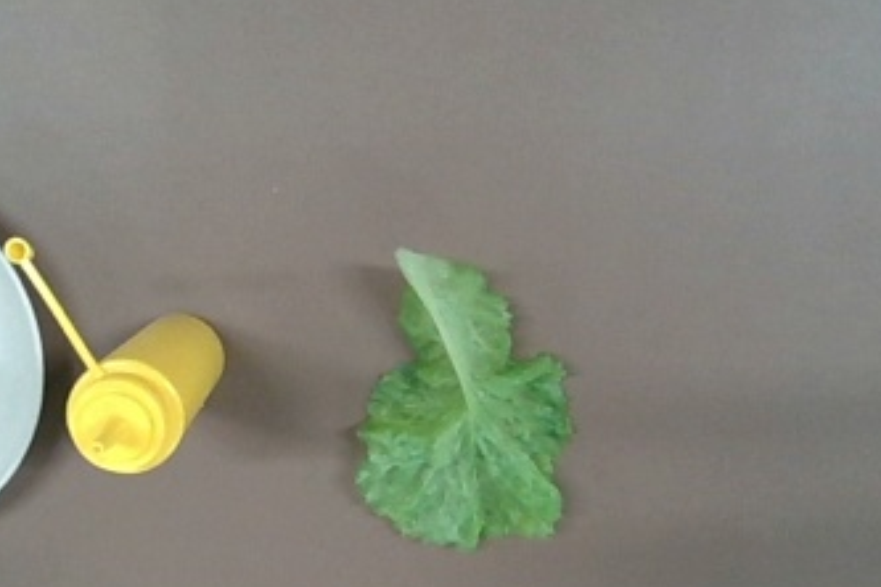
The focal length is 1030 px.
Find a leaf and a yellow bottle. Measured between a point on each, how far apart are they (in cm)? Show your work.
Leaf: at (469, 424), depth ≈ 53.3 cm
Yellow bottle: at (133, 400), depth ≈ 40.1 cm
Difference in the image plane ≈ 14.6 cm
Depth difference = 53.3 - 40.1 = 13.2 cm
Distance = √(difference in the image plane² + depth difference²) = √(14.6² + 13.2²) = 19.7 cm
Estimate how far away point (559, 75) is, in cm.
51.3
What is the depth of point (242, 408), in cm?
55.4
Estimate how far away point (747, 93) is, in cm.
51.4
